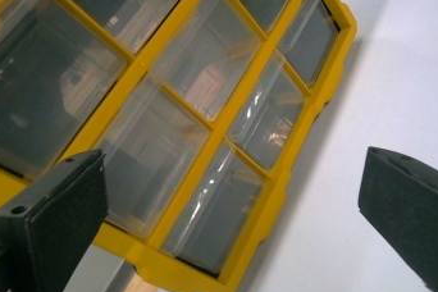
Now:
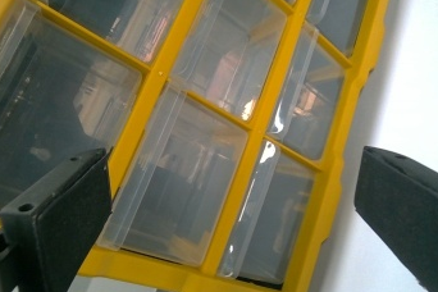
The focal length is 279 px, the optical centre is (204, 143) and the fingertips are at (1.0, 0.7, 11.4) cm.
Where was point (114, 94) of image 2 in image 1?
[98, 76]
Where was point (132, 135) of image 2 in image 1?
[105, 114]
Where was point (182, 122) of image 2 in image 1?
[153, 112]
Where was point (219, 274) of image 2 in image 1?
[162, 250]
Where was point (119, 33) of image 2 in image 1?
[118, 30]
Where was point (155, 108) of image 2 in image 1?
[131, 94]
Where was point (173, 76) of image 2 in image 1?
[153, 68]
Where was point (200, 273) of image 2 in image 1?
[145, 244]
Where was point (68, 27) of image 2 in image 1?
[71, 9]
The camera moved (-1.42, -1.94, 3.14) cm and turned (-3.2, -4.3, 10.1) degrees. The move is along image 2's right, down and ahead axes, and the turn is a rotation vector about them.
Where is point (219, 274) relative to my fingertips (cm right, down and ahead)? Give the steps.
Same point in image 1: (162, 250)
Lens distortion: small
Without the rotation = (162, 250) rotated by (3.2, 4.3, -10.1) degrees = (201, 236)
Parallax in y = 236 - 274 = -38 px
Pixels from centre = 236 - 143 = 93 px
Depth = (focal length * move down - pixels from centre * move ahead) / parallax = (279 * (-1.94) - 93 * 3.14) / (-38) = (-541.26 - 292.02) / (-38) = -833.28 / (-38) = 21.9 cm
Right of the camera = (x - centre x) * depth / focal length = (219 - 204) * 21.9 / 279 = 1.2 cm
Down from the camera = (y - centre y) * depth / focal length = (274 - 143) * 21.9 / 279 = 10.3 cm
From the fingertips = (right, down, depth) - fingertips = (1.2, 10.3, 21.9) - (1.0, 0.7, 11.4) = (0.2, 9.6, 10.5) cm
Would the fingertips close on that exact spot? no
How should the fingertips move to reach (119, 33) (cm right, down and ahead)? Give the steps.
Same point in image 1: (118, 30)
Lens distortion: small
Without the rotation = (118, 30) rotated by (3.2, 4.3, -10.1) degrees = (119, 30)
Parallax in y = 30 - 33 = -3 px, too small to triangulate
Depth by eye: about 18.7 cm
Right of the camera = (x - centre x) * depth / focal length = (119 - 204) * 18.7 / 279 = -5.7 cm
Down from the camera = (y - centre y) * depth / focal length = (33 - 143) * 18.7 / 279 = -7.4 cm
From the fingertips = (right, down, depth) - fingertips = (-5.7, -7.4, 18.7) - (1.0, 0.7, 11.4) = (-6.7, -8.1, 7.3) cm
Would the fingertips close on that exact spot? no
